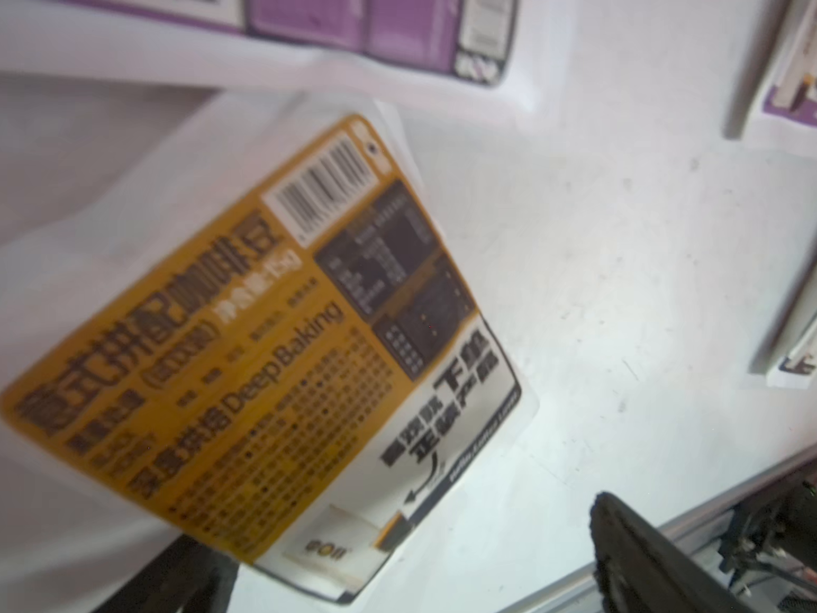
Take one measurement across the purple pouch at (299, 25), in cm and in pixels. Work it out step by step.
Actual size ≈ 1.9 cm
Edge pixels: (248, 25), (361, 25)
Apparent size = 361 - 248 = 113 px
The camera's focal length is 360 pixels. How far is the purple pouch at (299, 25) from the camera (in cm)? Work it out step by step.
Depth = focal length × actual size / apparent size = 360 × 1.9 / 113 = 6.1 cm
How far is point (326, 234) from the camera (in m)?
0.08
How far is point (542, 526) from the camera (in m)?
0.17
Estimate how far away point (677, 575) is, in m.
0.07
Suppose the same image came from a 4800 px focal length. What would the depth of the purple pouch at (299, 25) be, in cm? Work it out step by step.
Depth = focal length × actual size / apparent size = 4800 × 1.9 / 113 = 80.7 cm
